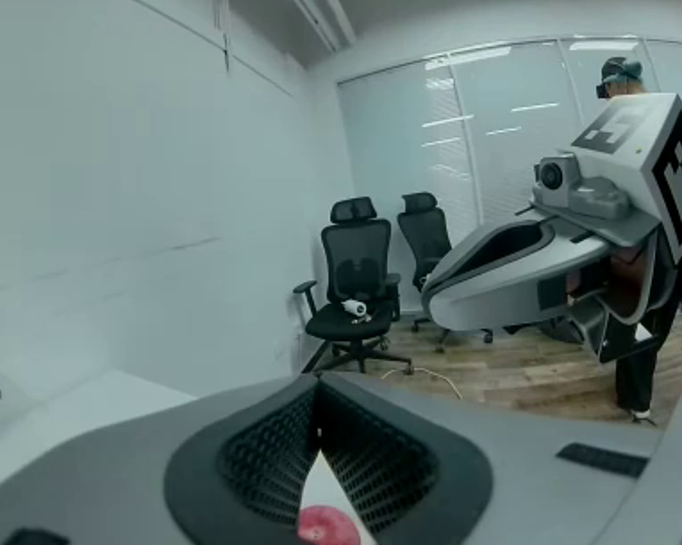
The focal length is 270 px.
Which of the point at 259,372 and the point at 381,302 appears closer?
the point at 259,372

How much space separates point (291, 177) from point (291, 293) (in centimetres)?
84.5

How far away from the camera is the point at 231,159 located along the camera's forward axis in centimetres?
122.8

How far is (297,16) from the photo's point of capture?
211.5 cm

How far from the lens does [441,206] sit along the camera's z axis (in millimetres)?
2394

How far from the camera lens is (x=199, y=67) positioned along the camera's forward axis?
0.97 metres

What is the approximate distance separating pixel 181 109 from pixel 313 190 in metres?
1.39

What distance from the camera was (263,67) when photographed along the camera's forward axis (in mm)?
1521

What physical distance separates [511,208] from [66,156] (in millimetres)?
2902

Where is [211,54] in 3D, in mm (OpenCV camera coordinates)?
(-657, -1138, 1040)

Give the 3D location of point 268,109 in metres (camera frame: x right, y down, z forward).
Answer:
(-0.474, -1.100, 1.578)

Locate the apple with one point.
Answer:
(331,538)

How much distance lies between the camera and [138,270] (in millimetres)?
752

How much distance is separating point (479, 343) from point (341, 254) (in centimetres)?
126.8

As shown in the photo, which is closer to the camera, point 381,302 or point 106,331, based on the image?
point 106,331

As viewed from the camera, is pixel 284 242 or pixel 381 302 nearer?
pixel 284 242

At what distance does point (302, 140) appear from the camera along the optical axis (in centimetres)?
206.9

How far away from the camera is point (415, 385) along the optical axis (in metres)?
1.67
